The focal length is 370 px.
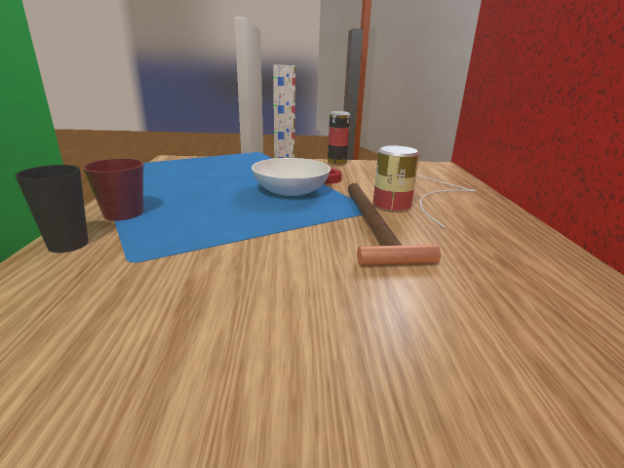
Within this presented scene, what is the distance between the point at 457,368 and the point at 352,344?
3.88 inches

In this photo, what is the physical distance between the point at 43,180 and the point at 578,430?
2.002 ft

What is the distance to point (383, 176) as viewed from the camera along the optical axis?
2.233ft

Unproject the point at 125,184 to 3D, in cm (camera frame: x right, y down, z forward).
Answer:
(-29.7, -7.8, 59.6)

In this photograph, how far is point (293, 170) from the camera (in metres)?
0.843

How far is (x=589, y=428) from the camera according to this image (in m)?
0.291

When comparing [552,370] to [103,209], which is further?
[103,209]

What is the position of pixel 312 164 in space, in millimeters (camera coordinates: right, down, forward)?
(1, -155, 831)

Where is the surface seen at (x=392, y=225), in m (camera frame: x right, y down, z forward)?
(0.138, -0.014, 0.642)

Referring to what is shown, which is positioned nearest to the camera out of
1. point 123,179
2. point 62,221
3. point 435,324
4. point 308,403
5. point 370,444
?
point 370,444

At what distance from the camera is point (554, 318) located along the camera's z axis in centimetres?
41.8

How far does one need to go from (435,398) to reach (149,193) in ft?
2.125

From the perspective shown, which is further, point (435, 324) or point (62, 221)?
point (62, 221)

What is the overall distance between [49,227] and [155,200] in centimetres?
22.9

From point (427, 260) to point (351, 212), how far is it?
0.213 metres

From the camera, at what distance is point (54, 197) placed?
48.1cm

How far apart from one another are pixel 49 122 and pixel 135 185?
0.600 m

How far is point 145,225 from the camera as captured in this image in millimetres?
606

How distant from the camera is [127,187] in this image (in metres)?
0.600

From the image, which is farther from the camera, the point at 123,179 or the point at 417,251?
the point at 123,179

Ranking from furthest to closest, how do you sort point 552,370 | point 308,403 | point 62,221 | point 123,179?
point 123,179, point 62,221, point 552,370, point 308,403

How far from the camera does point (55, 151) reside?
3.340ft

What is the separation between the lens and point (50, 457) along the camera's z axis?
0.842ft
